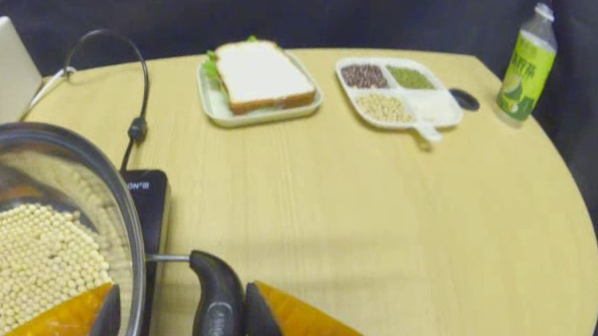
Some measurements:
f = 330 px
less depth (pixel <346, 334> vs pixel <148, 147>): Pixel <346, 334>
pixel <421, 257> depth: 11.2 inches
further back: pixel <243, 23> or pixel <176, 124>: Pixel <243, 23>
